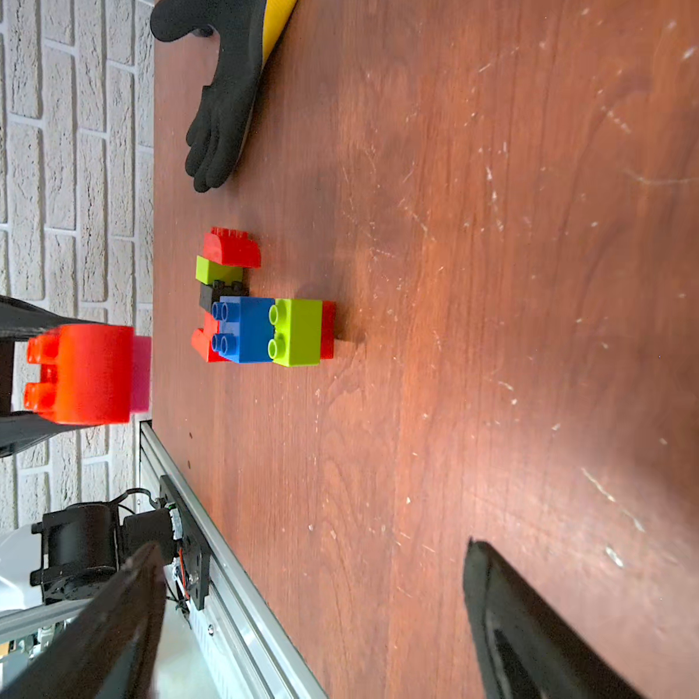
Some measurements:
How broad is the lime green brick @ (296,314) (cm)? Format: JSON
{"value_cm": 2.3}
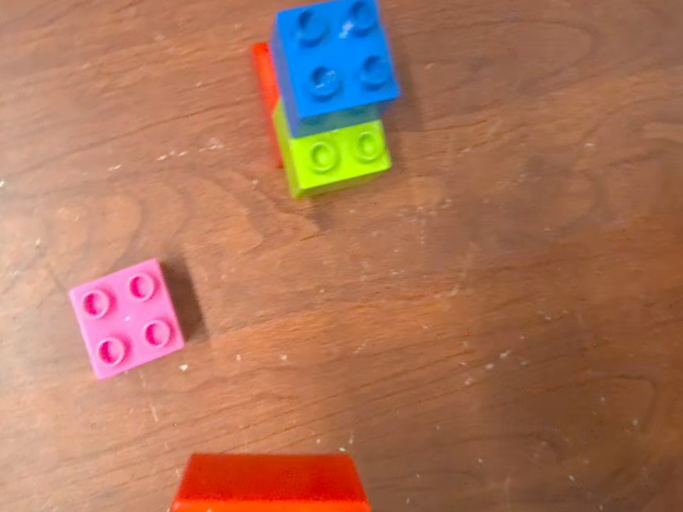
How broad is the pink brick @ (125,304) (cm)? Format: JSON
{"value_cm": 3.2}
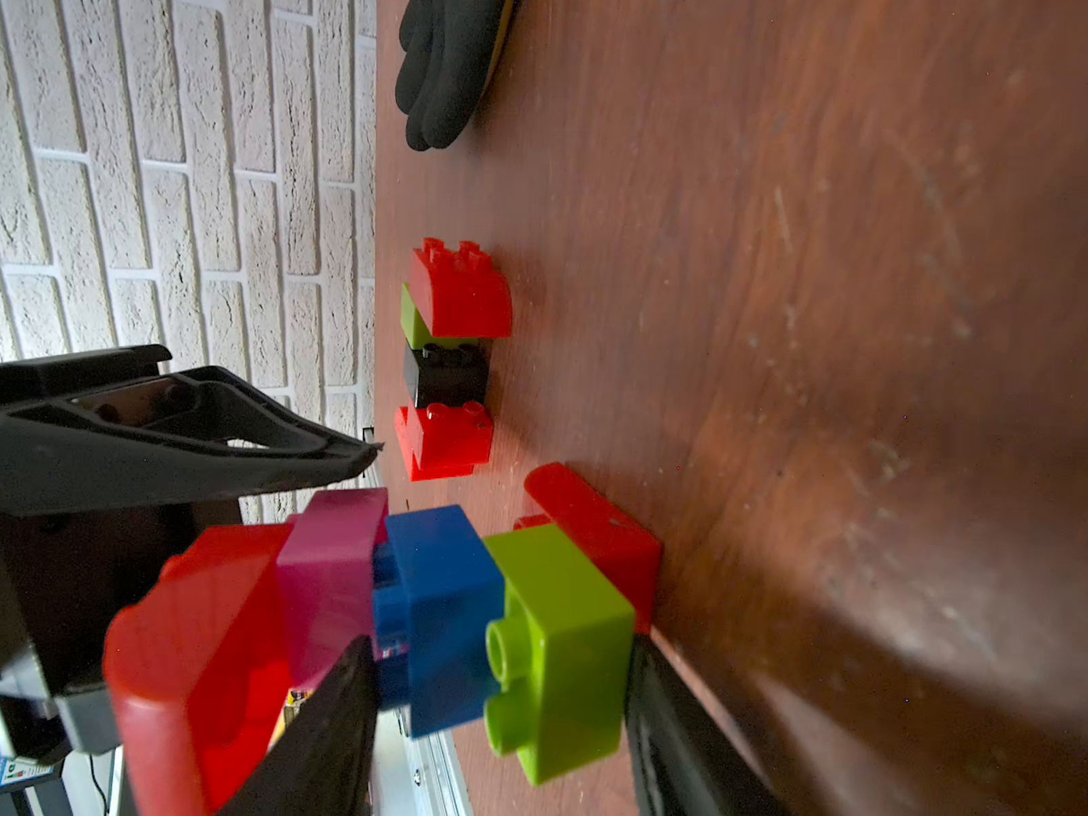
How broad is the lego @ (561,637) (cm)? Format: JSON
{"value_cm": 2.6}
